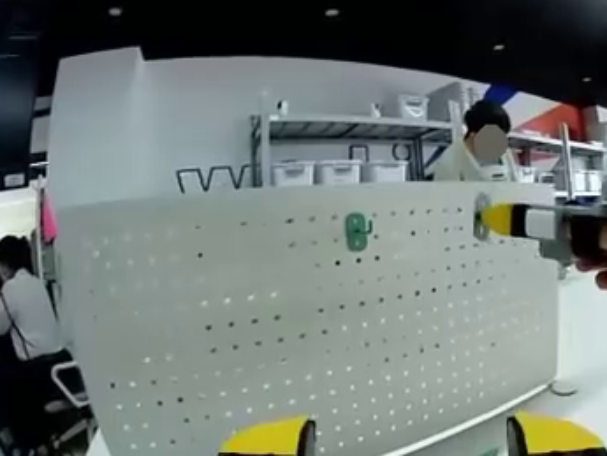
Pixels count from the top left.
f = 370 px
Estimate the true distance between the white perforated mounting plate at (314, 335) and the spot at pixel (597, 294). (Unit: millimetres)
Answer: 1163 mm
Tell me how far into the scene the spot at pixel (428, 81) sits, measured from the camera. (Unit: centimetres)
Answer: 334.8 cm
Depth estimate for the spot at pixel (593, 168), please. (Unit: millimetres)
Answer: 3542 mm
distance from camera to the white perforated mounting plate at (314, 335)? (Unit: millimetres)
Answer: 411 mm
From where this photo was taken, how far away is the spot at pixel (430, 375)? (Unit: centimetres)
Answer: 44.9 cm
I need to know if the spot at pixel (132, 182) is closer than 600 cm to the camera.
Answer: yep
